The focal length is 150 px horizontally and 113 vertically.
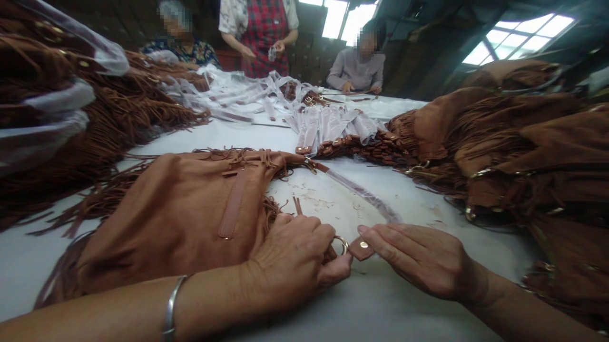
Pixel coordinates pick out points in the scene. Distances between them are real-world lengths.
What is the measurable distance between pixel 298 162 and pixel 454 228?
36.6 centimetres

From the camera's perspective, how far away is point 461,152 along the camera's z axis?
1.170 feet

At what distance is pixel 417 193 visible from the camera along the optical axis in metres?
0.373

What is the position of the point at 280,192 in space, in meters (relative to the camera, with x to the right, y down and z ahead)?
(-0.036, 0.060, 0.315)

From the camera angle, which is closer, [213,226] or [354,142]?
[213,226]

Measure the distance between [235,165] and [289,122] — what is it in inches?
16.04

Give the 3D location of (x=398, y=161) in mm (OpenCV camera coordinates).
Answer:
(296, -40, 441)

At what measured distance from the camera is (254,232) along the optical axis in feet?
0.698

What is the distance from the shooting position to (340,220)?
0.279m

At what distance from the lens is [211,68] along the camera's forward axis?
0.873 m

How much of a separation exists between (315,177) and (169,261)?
0.300m

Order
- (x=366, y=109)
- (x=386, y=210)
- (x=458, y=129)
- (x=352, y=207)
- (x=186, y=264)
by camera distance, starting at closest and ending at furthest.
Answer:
(x=186, y=264), (x=386, y=210), (x=352, y=207), (x=458, y=129), (x=366, y=109)

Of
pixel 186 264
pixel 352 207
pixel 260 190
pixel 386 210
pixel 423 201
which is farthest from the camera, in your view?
pixel 423 201

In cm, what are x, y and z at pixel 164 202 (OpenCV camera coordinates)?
(-19.2, 6.1, 21.8)

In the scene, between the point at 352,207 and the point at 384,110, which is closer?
the point at 352,207

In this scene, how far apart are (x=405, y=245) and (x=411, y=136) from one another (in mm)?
435

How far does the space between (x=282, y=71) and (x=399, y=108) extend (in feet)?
3.533

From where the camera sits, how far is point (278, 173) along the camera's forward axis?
0.350 m

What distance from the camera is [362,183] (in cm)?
37.5

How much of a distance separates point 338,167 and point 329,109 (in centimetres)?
35.8

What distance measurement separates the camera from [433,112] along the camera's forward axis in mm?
410

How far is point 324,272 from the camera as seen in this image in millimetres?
149

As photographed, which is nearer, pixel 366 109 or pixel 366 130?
pixel 366 130
